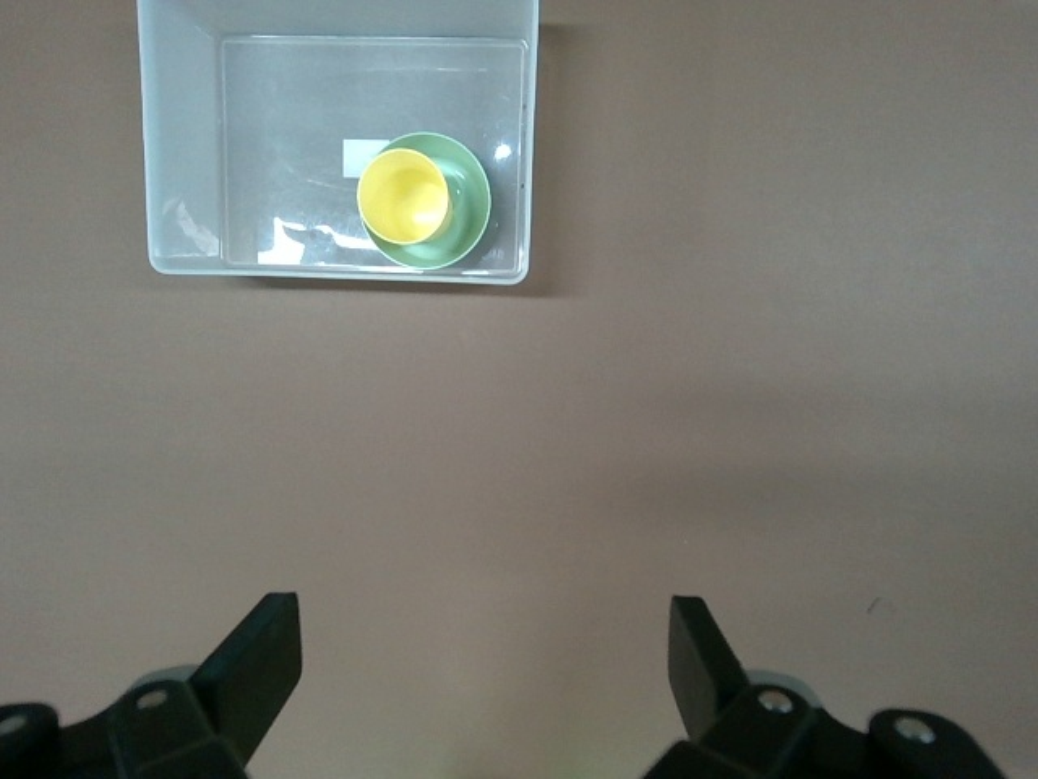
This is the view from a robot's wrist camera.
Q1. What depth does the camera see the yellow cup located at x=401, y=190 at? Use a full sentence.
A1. Looking through the camera, the yellow cup located at x=401, y=190 is about 20.7 in away.

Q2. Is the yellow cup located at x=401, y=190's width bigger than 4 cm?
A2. Yes.

